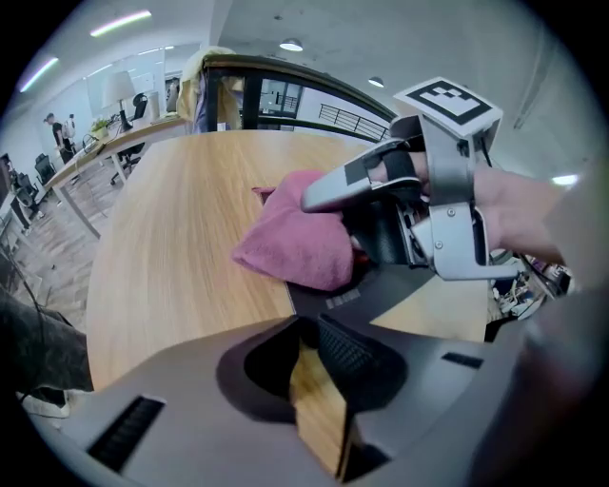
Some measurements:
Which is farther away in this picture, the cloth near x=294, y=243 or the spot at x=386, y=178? the cloth near x=294, y=243
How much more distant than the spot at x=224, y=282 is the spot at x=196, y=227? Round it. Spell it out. two centimetres
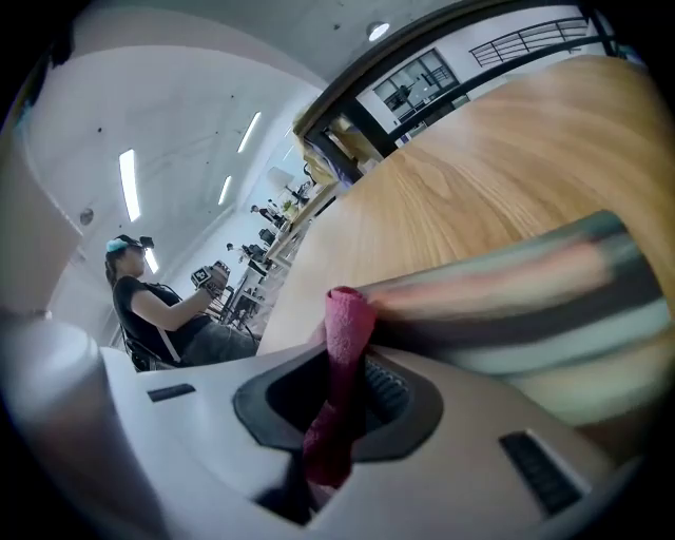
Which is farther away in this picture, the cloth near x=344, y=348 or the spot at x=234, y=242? the spot at x=234, y=242
